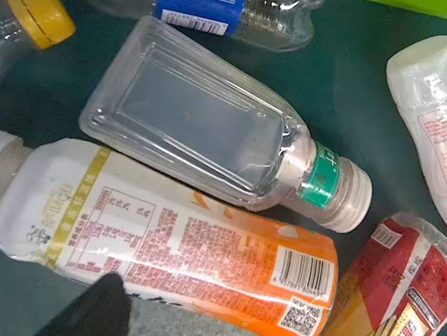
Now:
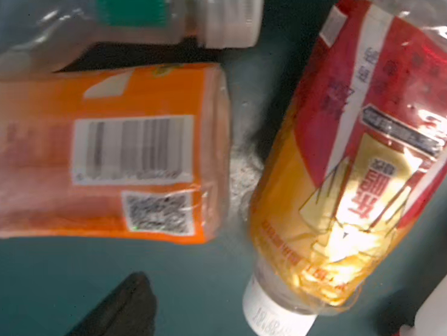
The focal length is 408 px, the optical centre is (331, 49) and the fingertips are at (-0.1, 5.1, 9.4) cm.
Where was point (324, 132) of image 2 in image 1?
[383, 296]
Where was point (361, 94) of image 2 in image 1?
[409, 280]
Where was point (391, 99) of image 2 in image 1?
[422, 288]
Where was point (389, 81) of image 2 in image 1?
[424, 278]
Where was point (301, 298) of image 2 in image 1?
out of view
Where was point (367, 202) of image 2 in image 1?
out of view
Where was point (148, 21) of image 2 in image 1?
[317, 204]
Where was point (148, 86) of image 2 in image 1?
[307, 238]
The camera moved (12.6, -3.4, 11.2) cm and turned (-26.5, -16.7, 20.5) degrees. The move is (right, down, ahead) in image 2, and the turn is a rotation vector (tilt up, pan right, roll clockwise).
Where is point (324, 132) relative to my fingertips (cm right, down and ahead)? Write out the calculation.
Match in image 1: (383, 296)
Lens distortion: small
Corrected for the turn = (383, 296) rotated by (26.5, 16.7, -20.5) degrees = (545, 45)
Disparity in x = 545 − 324 = 221 px
Pixels from centre = 545 − 331 = 214 px
Depth = (focal length × move right − pixels from centre × move ahead) / disparity = (408 × 12.6 − 214 × 11.2) / 221 = (5140.8 − 2396.8) / 221 = 2744 / 221 = 12.4 cm
Right of the camera ≈ -0.2 cm
Down from the camera ≈ 2.3 cm
Offset = (right, down, depth) − fingertips = (-0.2, 2.3, 12.4) − (-0.1, 5.1, 9.4) = (-0.1, -2.8, 3.0) cm
Between the fingers? no
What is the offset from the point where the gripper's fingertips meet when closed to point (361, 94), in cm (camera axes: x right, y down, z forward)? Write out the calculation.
Match in image 1: (409, 280)
Lens distortion: small
Corrected for the turn = (409, 280) rotated by (26.5, 16.7, -20.5) degrees = (570, 25)
Disparity in x = 570 − 361 = 209 px
Pixels from centre = 570 − 331 = 239 px
Depth = (focal length × move right − pixels from centre × move ahead) / disparity = (408 × 12.6 − 239 × 11.2) / 209 = (5140.8 − 2676.8) / 209 = 2464 / 209 = 11.8 cm
Right of the camera = (x − centre x) × depth / focal length = (361 − 331) × 11.8 / 408 = 0.9 cm
Down from the camera = (y − centre y) × depth / focal length = (94 − 49) × 11.8 / 408 = 1.3 cm
Offset = (right, down, depth) − fingertips = (0.9, 1.3, 11.8) − (-0.1, 5.1, 9.4) = (1.0, -3.8, 2.4) cm
Between the fingers? no
